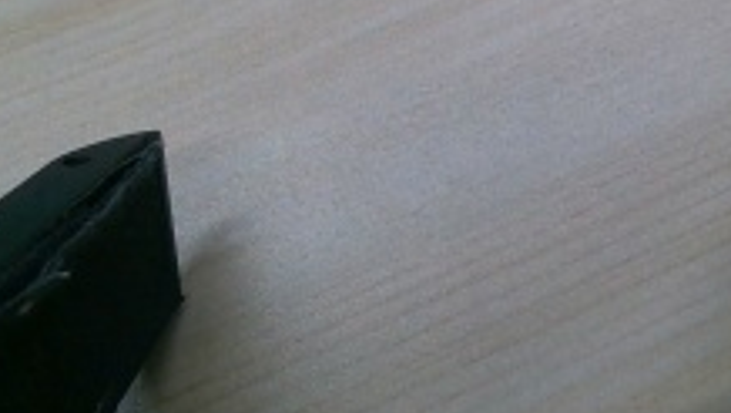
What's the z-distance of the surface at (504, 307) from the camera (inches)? ~3.9in
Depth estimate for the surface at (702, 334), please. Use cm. ~9.5cm
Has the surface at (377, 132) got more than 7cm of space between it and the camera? Yes
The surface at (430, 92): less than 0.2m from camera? Yes
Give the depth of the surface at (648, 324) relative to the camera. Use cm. ~9.6cm
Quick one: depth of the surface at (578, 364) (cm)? ~9.6cm
